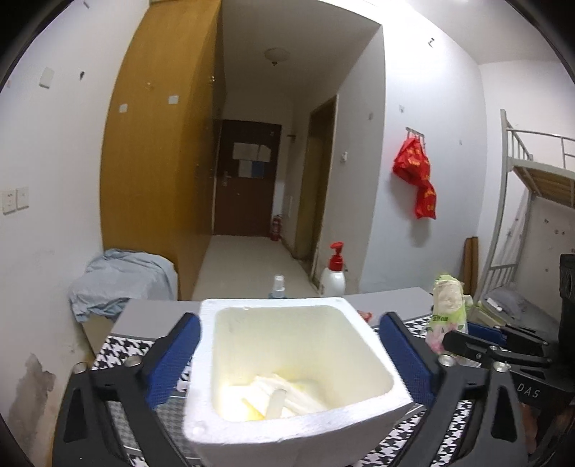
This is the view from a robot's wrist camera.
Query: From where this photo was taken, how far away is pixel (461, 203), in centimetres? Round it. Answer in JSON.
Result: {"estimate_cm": 163}
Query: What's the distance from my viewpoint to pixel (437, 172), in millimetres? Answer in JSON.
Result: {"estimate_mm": 1453}
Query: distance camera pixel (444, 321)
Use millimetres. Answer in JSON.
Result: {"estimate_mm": 154}
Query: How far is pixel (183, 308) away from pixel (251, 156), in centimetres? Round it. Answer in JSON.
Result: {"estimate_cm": 356}
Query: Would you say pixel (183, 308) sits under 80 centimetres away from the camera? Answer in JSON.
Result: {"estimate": true}
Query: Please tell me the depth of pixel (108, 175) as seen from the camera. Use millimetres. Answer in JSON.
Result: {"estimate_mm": 1007}
